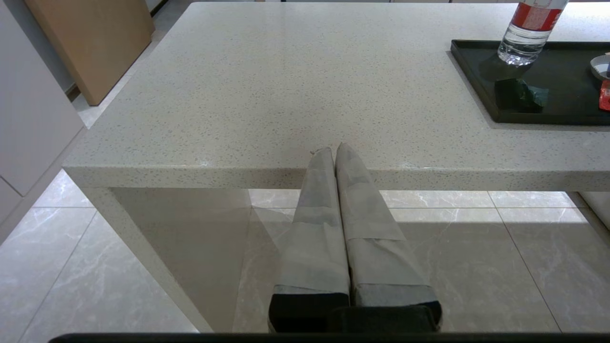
How far is the point at (198, 149) from where the picture was taken? A rough figure will do.
The point at (198, 149) sits about 397 mm away.
Check if the point at (560, 124) is closer to camera than the point at (200, 311).
yes
depth of the point at (276, 159)
A rough figure will do.
I'd estimate 386 mm.
How far back from the lens is the point at (106, 196)? A rough figure will do.
It's roughly 426 mm from the lens.
Guess how far the point at (545, 144) is from the lens. A rough figure will do.
The point at (545, 144) sits about 409 mm away.
At what distance from the camera does the point at (555, 286) appear? A rough figure will do.
It's about 1147 mm away.
Between the point at (545, 144) and the point at (560, 124), what's the distance? A rough figure will do.
Straight line: 57 mm.
